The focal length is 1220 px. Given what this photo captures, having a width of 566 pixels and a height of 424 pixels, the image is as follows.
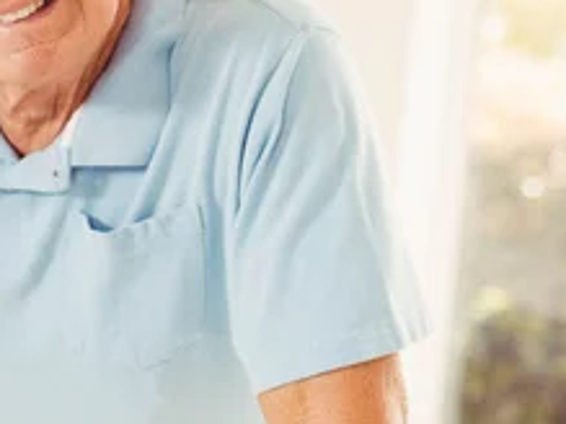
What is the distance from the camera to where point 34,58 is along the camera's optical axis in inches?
42.5

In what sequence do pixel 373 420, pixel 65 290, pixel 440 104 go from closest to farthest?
pixel 373 420 → pixel 65 290 → pixel 440 104

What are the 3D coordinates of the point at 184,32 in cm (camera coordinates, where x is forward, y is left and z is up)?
(112, 9, 17)

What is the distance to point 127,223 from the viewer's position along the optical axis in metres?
1.09

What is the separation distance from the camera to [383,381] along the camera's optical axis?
0.94m

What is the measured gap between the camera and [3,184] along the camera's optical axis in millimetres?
1120

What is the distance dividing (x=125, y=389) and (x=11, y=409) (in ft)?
0.44

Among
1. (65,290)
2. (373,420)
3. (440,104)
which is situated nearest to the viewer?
(373,420)

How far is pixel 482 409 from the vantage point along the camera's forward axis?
238 cm

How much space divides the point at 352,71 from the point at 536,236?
1.26 meters

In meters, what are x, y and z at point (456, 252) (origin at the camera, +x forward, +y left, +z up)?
(2.23, -0.31, -0.07)

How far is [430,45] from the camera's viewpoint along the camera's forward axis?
2090 mm

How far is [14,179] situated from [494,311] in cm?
137

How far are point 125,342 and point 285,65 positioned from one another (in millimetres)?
284

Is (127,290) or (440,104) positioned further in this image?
(440,104)

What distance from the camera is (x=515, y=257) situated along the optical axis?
7.44 feet

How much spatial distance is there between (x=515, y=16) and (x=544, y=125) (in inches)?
7.9

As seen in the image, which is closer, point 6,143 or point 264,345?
point 264,345

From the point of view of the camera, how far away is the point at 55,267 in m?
1.10

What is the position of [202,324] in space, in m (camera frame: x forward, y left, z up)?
(1.08, 0.07, -0.10)

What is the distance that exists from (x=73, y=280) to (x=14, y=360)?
0.11m

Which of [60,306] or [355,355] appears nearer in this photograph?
[355,355]

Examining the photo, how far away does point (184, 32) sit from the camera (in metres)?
1.12
